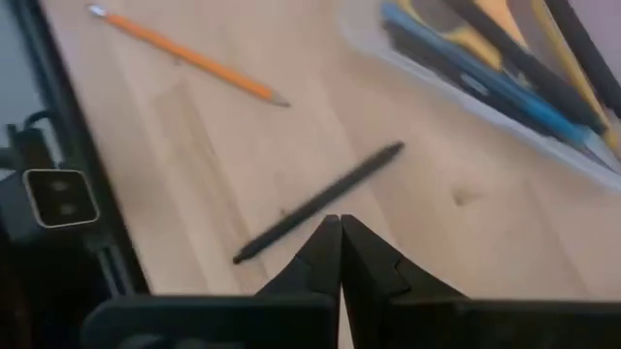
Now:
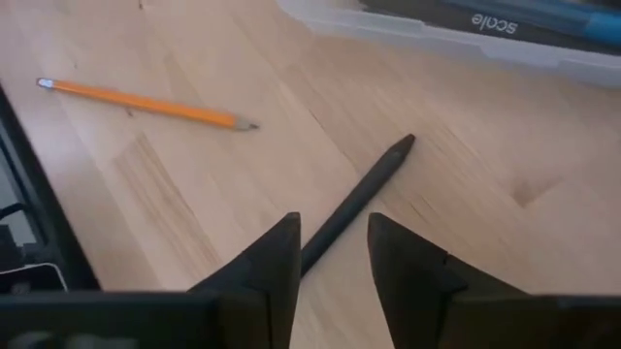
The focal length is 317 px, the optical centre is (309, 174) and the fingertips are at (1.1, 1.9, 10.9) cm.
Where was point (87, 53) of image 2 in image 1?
out of view
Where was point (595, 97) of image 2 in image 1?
[518, 149]
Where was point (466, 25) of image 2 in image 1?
[456, 78]
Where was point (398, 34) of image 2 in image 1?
[414, 73]
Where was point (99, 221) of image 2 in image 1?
[128, 147]
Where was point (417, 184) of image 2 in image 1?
[396, 176]
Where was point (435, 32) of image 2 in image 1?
[437, 81]
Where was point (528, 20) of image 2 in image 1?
[494, 88]
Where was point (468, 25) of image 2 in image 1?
[457, 78]
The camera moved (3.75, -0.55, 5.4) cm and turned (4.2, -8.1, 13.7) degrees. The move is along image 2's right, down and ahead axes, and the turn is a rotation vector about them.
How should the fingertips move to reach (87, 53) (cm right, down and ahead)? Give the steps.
Match in image 1: out of view, so can't triangulate
Depth ≈ 23.2 cm
Right of the camera ≈ -16.5 cm
Down from the camera ≈ -9.0 cm
From the fingertips = (right, down, depth) - fingertips = (-16.5, -9.0, 23.2) - (1.1, 1.9, 10.9) = (-17.6, -10.9, 12.3) cm
Would closing now pinch that exact spot? no
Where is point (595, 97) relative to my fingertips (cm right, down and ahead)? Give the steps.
Match in image 1: (518, 149)
Lens distortion: small
Corrected for the turn = (518, 149) rotated by (-4.2, 8.1, -13.7) degrees = (576, 111)
Disparity in x = 576 - 595 = -19 px
Pixels from centre = 576 - 309 = 267 px
Depth = (focal length · move right - pixels from centre · move ahead) / disparity = (317 · 3.75 - 267 · 5.4) / (-19) = (1188.75 - 1441.8) / (-19) = -253.05 / (-19) = 13.3 cm
Right of the camera ≈ 12.2 cm
Down from the camera ≈ -3.3 cm
From the fingertips = (right, down, depth) - fingertips = (12.2, -3.3, 13.3) - (1.1, 1.9, 10.9) = (11.1, -5.2, 2.4) cm
Would closing now pinch that exact spot? no
